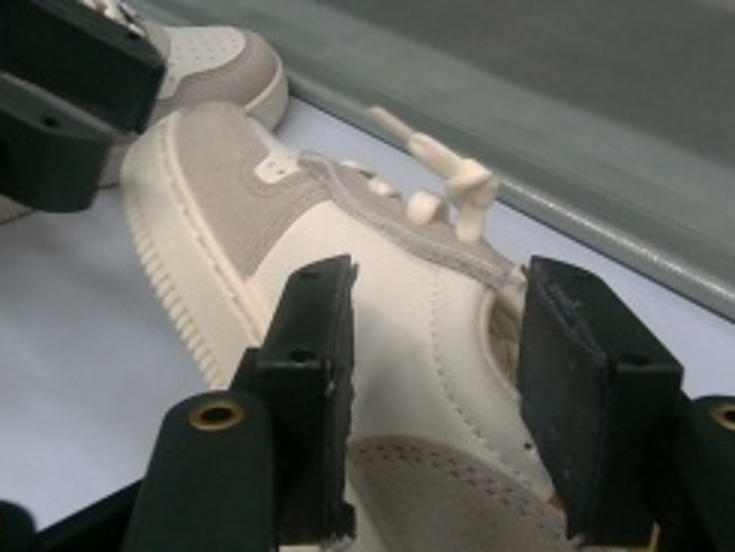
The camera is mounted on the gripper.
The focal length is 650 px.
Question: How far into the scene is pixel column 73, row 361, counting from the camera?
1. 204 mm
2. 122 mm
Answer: 1. 204 mm

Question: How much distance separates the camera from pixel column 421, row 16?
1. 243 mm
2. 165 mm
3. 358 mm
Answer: 3. 358 mm

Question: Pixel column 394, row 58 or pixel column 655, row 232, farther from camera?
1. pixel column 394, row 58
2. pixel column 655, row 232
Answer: 1. pixel column 394, row 58

